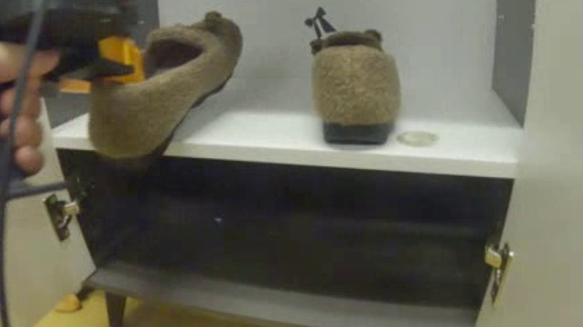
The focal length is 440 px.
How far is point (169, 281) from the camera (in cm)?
44.2
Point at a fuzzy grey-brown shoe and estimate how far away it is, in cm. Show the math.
Position in the image: (356, 79)
Endpoints: (313, 90), (400, 85)
Apparent span = √((400 − 313)² + (90 − 85)²) = 87 px
Real span ≈ 6.9 cm
Distance = focal length × real span ÷ apparent span = 440 × 6.9 ÷ 87 = 34.9 cm
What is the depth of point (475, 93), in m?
0.512
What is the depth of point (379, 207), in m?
0.588
